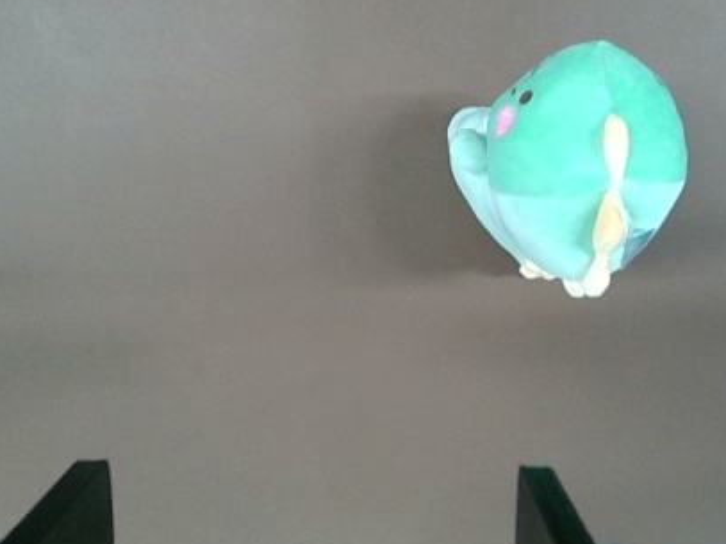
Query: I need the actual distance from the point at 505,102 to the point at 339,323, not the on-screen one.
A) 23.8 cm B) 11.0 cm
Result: A
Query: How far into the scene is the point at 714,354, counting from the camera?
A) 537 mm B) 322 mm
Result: A
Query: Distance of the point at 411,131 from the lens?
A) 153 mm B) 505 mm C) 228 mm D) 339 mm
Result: B
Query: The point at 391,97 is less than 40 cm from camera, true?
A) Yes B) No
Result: B
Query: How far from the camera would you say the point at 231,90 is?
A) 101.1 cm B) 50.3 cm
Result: B
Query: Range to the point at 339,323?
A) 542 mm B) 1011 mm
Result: A
